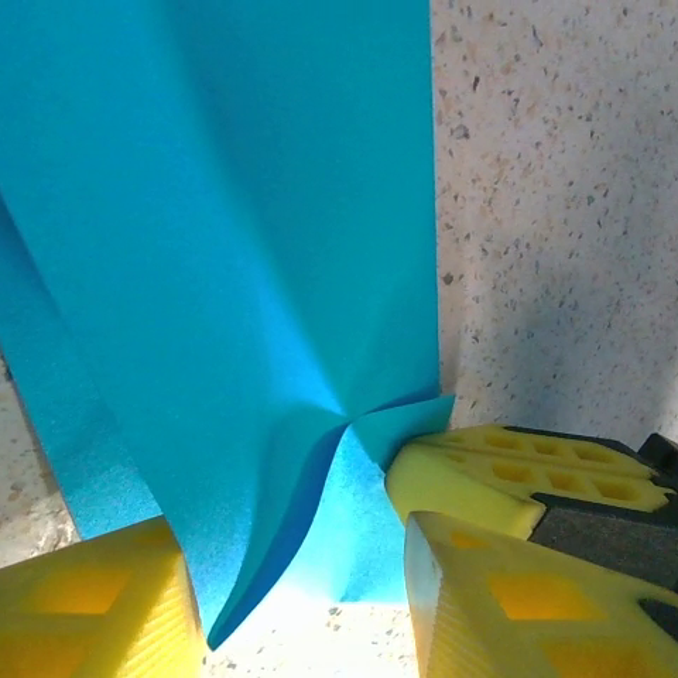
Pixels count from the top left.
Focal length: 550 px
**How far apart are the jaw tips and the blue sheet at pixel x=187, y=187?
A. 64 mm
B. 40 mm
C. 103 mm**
A

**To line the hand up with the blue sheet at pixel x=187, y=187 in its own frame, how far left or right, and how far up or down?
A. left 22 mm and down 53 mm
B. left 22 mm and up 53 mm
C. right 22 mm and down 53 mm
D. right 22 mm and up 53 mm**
B

